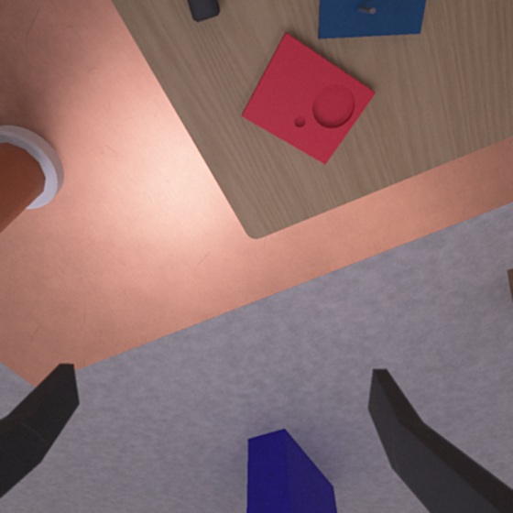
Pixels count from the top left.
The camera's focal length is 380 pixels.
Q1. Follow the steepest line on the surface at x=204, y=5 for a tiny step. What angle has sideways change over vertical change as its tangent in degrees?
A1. About 87°

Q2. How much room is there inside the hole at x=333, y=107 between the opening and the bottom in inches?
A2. About 0.3 inches

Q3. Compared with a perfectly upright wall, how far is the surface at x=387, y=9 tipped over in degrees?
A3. About 90°

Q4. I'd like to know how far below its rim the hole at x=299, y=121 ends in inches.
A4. About 0.2 inches

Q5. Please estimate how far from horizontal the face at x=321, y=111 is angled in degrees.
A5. About 0°

